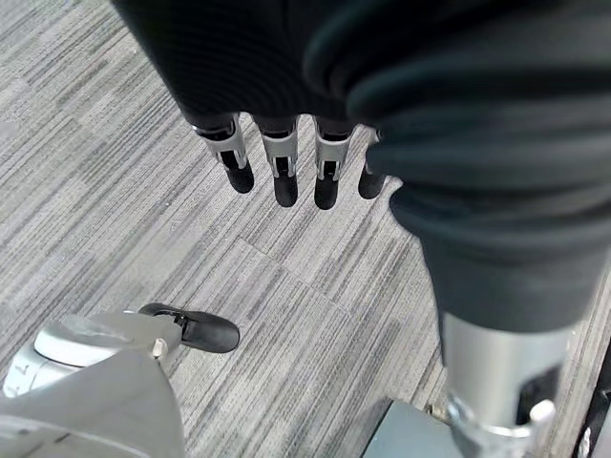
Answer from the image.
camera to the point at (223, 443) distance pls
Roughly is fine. 52 cm.
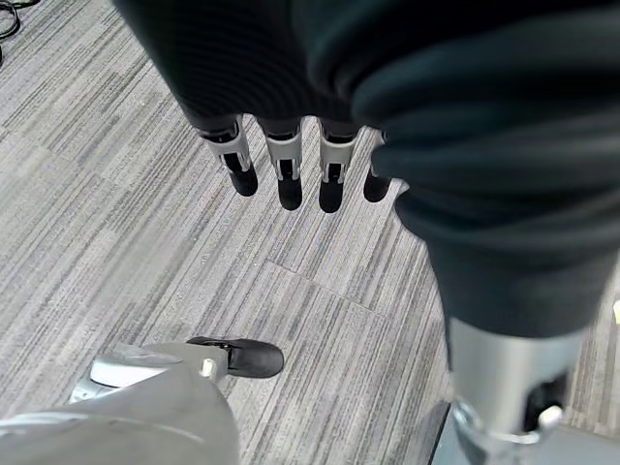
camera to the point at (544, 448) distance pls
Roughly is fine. 41 cm.
